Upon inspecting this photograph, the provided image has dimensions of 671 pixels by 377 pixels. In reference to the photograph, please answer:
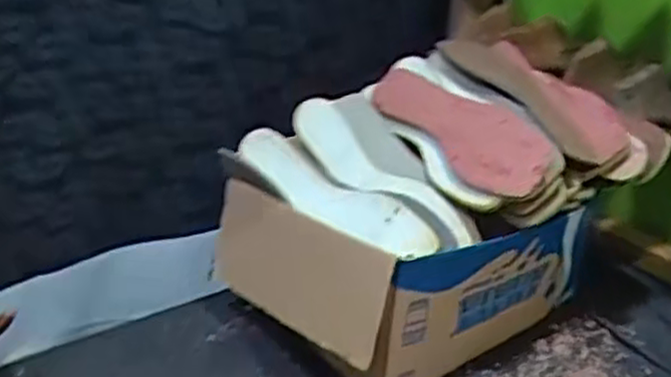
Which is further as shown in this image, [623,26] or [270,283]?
[623,26]

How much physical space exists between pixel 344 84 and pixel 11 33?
1.412 feet

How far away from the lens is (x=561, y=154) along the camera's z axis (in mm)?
742

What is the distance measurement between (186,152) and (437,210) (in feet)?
1.255

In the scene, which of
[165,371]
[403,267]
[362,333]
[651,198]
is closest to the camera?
[403,267]

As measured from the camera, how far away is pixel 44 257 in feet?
3.136

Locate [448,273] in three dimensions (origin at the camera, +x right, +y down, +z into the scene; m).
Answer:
(0.106, 0.080, 0.711)

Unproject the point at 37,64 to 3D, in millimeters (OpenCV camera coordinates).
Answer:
(-320, -133, 817)

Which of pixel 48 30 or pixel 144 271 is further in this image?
pixel 144 271

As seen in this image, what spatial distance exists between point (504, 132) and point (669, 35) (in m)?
0.530

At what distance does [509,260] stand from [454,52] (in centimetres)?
25.9

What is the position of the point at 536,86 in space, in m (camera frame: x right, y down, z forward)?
(0.226, -0.115, 0.852)

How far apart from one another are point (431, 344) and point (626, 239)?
1.743ft

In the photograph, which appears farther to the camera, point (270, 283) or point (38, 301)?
point (38, 301)

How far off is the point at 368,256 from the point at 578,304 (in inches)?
12.11

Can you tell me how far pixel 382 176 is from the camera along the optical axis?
2.517 ft

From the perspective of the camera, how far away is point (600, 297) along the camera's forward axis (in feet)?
3.150

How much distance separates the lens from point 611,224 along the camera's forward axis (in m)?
1.116

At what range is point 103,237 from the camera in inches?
40.25

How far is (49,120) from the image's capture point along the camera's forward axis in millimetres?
869

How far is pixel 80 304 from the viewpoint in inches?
38.46

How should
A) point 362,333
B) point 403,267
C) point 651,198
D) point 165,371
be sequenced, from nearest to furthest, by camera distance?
point 403,267
point 165,371
point 362,333
point 651,198

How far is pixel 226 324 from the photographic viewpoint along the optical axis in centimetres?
85.3
